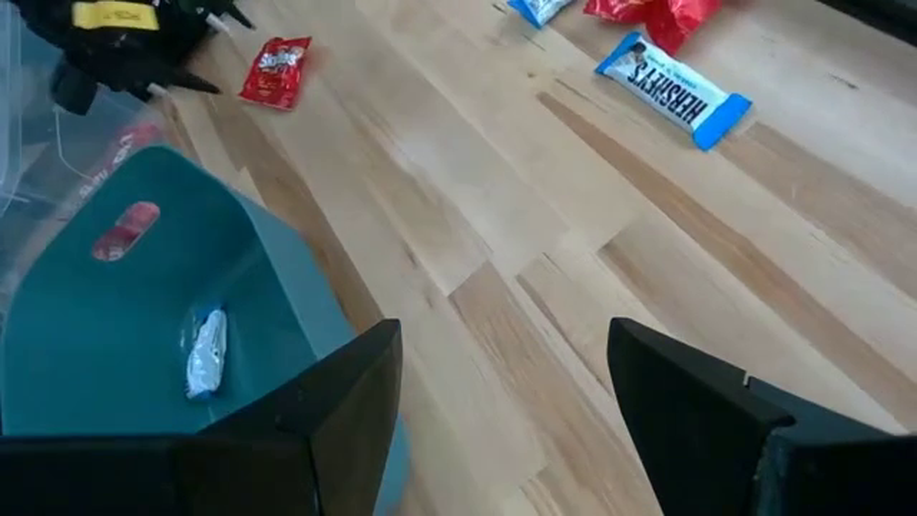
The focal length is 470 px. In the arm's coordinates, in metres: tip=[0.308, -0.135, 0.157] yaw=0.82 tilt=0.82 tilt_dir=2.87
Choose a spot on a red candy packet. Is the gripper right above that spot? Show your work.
Red candy packet: at (272, 85)
Going straight down, the gripper lands at: (624, 388)
Error right in the picture ≈ -0.296 m
Error up in the picture ≈ 0.291 m
Picture right, in the arm's axes = (cos(yaw), sin(yaw)) = (cos(0.82), sin(0.82)) = (0.682, 0.731)
Picture up, in the arm's axes = (-sin(yaw), cos(yaw)) = (-0.731, 0.682)
Move = error right × picture right + error up × picture up = -0.296 × (0.682, 0.731) + 0.291 × (-0.731, 0.682) = (-0.415, -0.018) m
Target = tip + move = (0.308, -0.135) + (-0.415, -0.018) = (-0.107, -0.153) m
Length of the move = √((-0.415)² + (-0.018)²) = 0.415 m
Lined up (within 0.02 m)? 0.415 ≥ 0.02, so no
